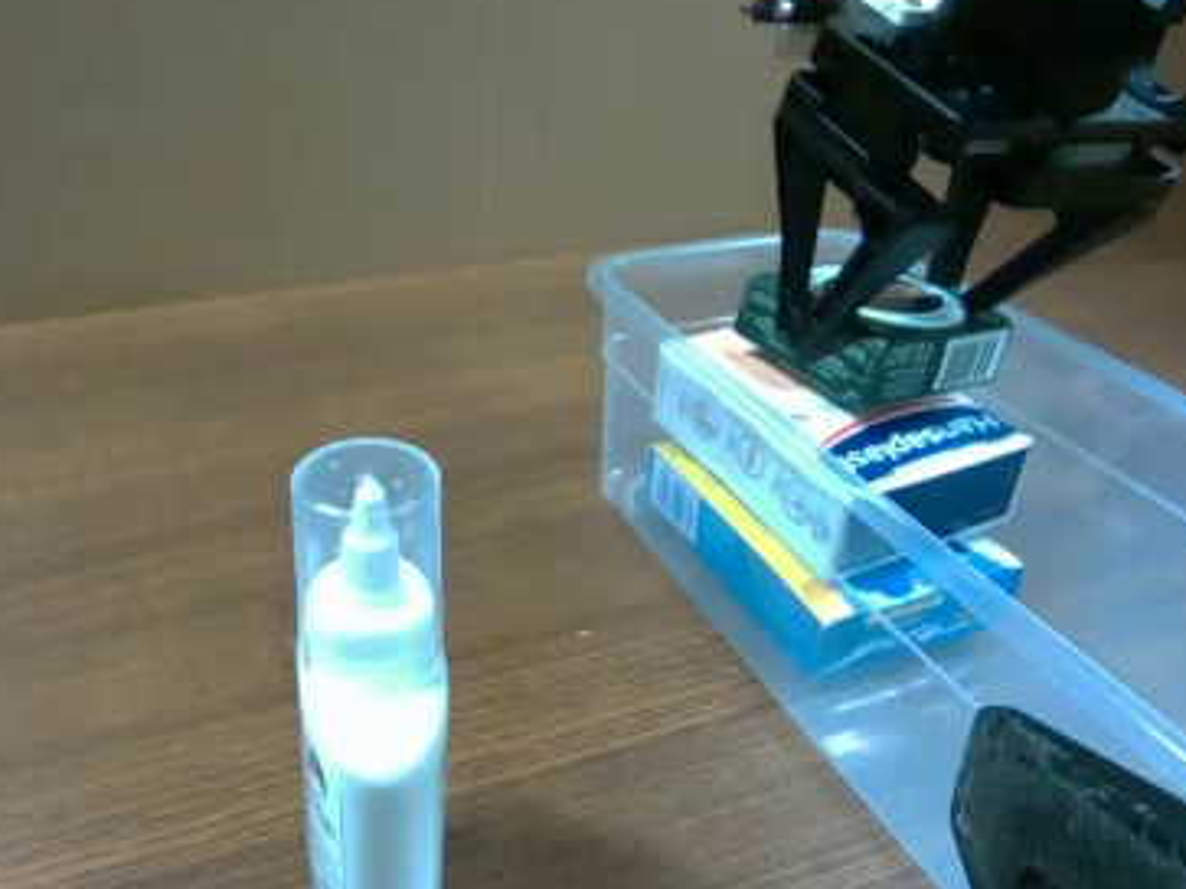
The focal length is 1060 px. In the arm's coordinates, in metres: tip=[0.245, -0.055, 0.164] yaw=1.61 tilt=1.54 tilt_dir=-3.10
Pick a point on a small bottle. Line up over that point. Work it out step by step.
Small bottle: pixel (374, 531)
Going straight down, the gripper lands: below the image
Offset right in the image ≈ -0.014 m
Offset up in the image ≈ 0.089 m
Image right, in the arm's axes = (cos(yaw), sin(yaw)) = (cos(1.61), sin(1.61)) = (-0.039, 0.999)
Image up, in the arm's axes = (-sin(yaw), cos(yaw)) = (-0.999, -0.039)
Move = offset right × image right + offset up × image up = -0.014 × (-0.039, 0.999) + 0.089 × (-0.999, -0.039) = (-0.088, -0.017) m
Target = tip + move = (0.245, -0.055) + (-0.088, -0.017) = (0.157, -0.072) m
Distance to move = √((-0.088)² + (-0.017)²) = 0.090 m
Lined up before moving (within 0.02 m)? 0.090 ≥ 0.02, so no
